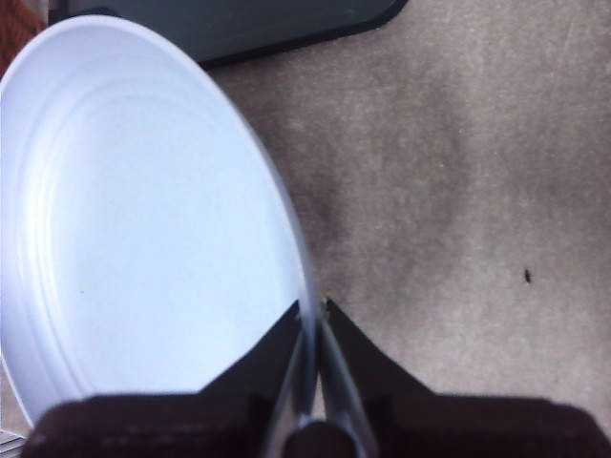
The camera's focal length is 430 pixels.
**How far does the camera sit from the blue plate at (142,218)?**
189 mm

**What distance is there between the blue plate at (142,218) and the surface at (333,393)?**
126 mm

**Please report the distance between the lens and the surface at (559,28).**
183 mm

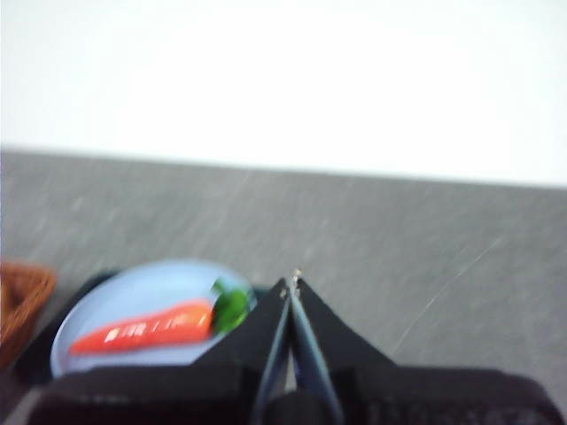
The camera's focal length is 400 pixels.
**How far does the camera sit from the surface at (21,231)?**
612 mm

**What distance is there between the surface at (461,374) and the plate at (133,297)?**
466 mm

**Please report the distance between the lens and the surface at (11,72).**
796 mm

